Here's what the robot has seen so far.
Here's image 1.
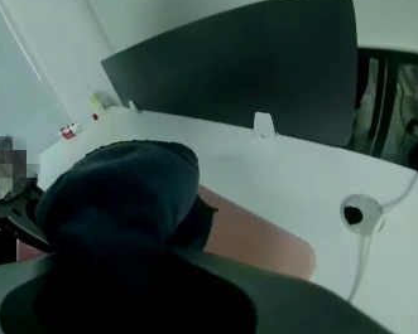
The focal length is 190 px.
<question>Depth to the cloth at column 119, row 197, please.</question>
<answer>The camera is 7 cm from the cloth at column 119, row 197.</answer>
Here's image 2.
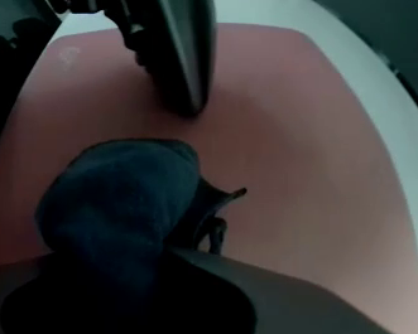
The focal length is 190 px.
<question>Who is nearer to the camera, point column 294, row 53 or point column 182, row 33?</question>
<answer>The closer one is point column 182, row 33.</answer>
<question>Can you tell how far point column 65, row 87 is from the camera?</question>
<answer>Estimated at 15 cm.</answer>
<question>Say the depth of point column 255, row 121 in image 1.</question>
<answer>39 cm or so.</answer>
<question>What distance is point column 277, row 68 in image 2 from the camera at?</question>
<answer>I'd say 21 cm.</answer>
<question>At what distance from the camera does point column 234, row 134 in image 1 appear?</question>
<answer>Estimated at 43 cm.</answer>
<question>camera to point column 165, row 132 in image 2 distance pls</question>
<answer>15 cm, roughly.</answer>
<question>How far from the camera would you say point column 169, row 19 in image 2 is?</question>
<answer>That's 8 cm.</answer>
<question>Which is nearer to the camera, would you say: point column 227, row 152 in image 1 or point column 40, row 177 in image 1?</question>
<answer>Pretty sure it's point column 227, row 152 in image 1.</answer>
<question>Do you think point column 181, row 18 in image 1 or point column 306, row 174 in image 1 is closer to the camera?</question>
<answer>Point column 306, row 174 in image 1 is in front.</answer>
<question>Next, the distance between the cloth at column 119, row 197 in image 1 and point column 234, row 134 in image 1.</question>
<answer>~38 cm</answer>
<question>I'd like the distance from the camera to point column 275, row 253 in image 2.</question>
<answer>The camera is 12 cm from point column 275, row 253 in image 2.</answer>
